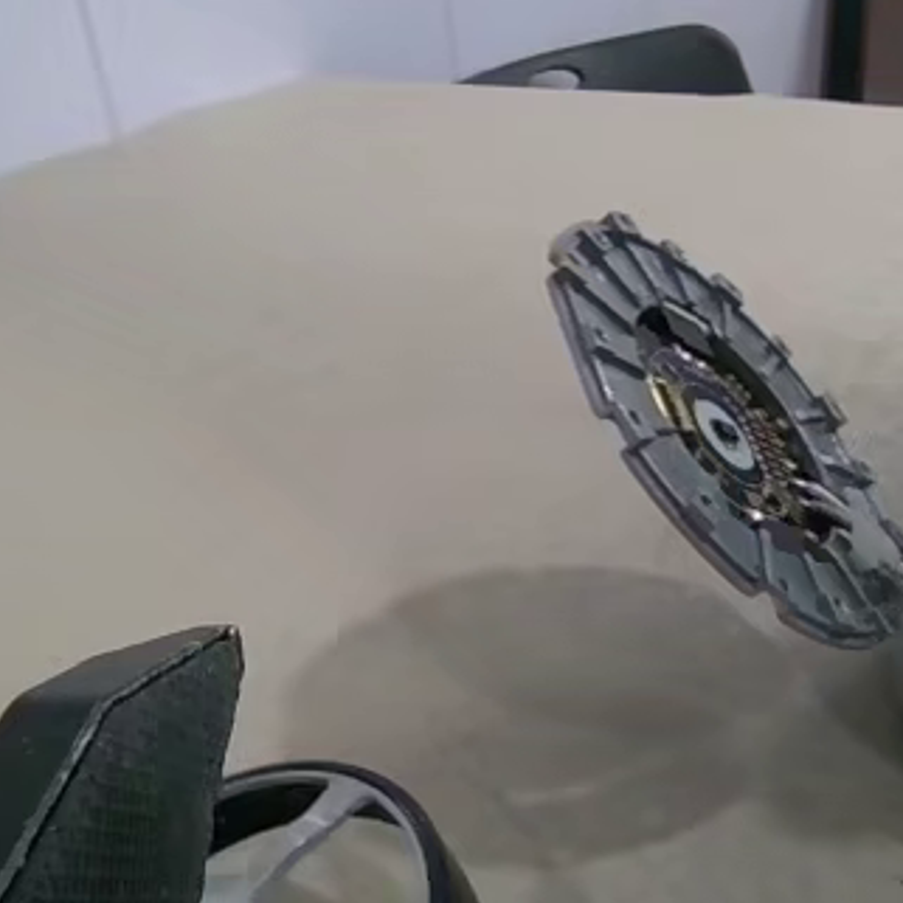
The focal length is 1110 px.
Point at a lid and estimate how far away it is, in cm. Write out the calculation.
Location: (732, 445)
Endpoints: (561, 236), (893, 626)
Size in the image = √((893 − 561)² + (626 − 236)²) = 512 px
True size ≈ 8.9 cm
Depth = focal length × true size / size in the image = 1110 × 8.9 / 512 = 19.3 cm
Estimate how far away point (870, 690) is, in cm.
21.9
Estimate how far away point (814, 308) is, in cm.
37.9
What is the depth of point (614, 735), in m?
0.217
